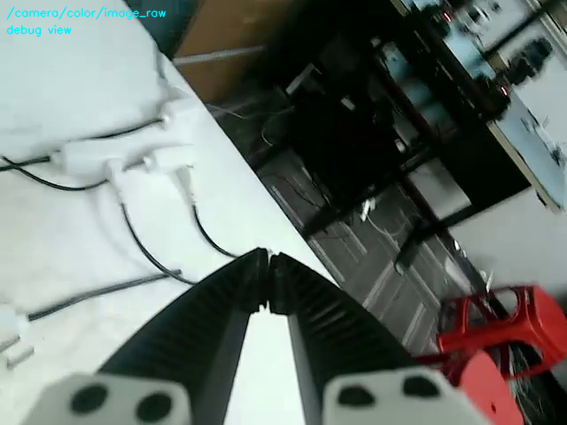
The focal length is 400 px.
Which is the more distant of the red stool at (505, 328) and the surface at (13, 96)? the red stool at (505, 328)
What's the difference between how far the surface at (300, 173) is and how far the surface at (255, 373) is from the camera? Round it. ~1.4 m
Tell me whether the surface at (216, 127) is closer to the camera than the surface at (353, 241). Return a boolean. true
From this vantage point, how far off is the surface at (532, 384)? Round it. ~2.2 m
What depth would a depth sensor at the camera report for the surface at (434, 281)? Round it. ~2.1 m
